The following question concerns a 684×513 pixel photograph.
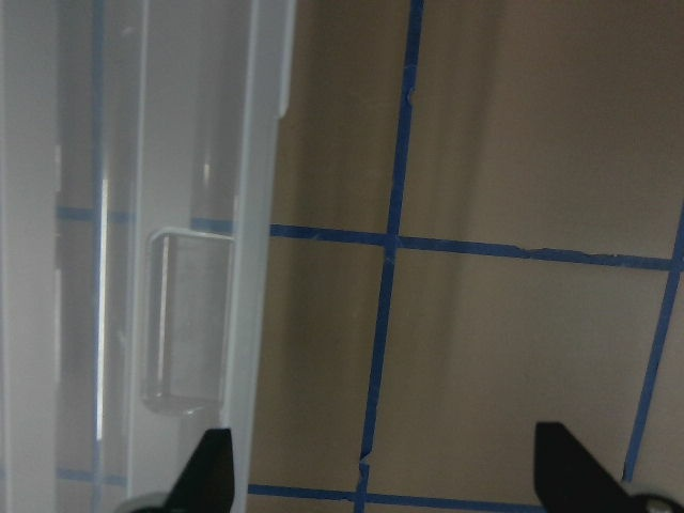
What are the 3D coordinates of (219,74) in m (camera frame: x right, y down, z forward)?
(-0.095, -0.139, 0.379)

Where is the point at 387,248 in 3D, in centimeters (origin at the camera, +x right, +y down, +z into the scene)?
(3.5, -0.7, 40.5)

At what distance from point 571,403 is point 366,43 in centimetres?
34.5

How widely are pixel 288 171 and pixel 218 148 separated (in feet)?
0.187

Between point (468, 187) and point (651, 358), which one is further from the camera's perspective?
point (651, 358)

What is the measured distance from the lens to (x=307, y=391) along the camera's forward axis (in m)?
0.431

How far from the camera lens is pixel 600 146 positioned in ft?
1.270

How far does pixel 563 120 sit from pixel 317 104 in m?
0.190

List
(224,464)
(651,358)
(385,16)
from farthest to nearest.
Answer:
(651,358), (385,16), (224,464)

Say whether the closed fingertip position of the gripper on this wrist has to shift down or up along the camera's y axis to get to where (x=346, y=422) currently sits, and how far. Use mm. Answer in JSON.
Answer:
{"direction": "down", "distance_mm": 88}

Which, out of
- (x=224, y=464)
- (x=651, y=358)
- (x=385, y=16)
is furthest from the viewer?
(x=651, y=358)

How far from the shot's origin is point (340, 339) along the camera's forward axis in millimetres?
421

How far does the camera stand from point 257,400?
434 mm

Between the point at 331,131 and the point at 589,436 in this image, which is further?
the point at 589,436

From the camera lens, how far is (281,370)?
0.427 meters

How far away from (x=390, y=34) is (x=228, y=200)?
0.178m

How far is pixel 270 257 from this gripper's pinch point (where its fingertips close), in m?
0.264

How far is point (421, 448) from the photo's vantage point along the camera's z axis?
44.2 cm

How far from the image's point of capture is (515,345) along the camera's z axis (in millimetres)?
421

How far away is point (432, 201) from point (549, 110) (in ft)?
0.368

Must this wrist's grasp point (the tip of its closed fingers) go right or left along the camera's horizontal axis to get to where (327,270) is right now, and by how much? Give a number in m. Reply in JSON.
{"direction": "left", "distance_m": 0.026}

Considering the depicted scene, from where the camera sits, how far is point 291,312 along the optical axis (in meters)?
0.417

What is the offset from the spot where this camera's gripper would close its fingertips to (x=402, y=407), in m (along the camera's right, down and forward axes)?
(0.039, 0.074, 0.274)

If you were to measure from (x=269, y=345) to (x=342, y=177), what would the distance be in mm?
154

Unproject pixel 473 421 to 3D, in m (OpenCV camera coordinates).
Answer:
(0.114, 0.145, 0.436)

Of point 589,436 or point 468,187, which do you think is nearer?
point 468,187

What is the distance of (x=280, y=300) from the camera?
0.415m
